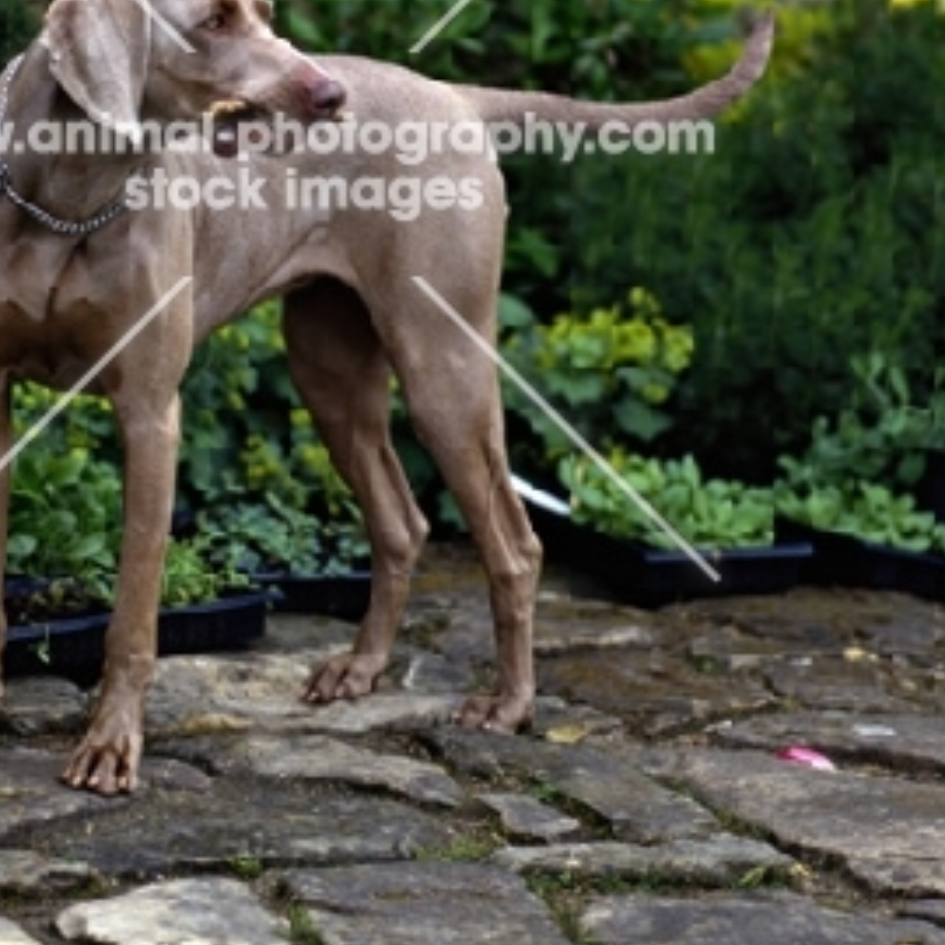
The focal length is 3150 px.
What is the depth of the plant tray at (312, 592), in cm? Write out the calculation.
Opposite edges: (257, 584), (371, 584)
True span ≈ 23.1 cm
Apparent span = 371 − 257 = 114 px
Distance from the camera = focal length × true span / apparent span = 3150 × 23.1 / 114 = 638.3 cm
